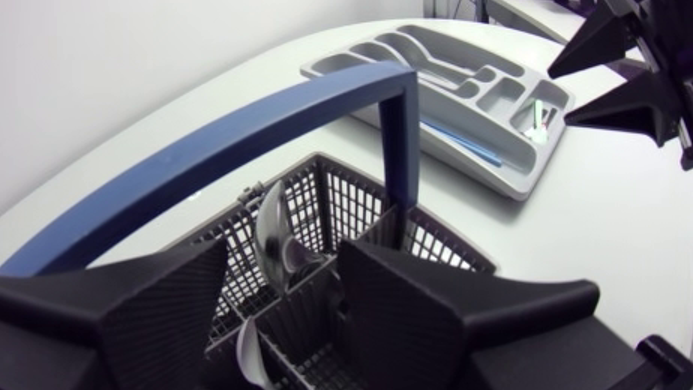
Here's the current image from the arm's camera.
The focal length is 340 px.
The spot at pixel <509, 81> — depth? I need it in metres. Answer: 0.461 m
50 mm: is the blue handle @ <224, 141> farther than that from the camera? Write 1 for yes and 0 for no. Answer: 1
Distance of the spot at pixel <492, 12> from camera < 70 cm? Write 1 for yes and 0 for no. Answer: 0
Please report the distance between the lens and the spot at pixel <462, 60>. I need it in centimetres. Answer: 56.4 cm
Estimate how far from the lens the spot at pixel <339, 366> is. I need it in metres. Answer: 0.227 m
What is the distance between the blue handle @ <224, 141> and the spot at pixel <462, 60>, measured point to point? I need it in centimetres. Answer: 58.4 cm
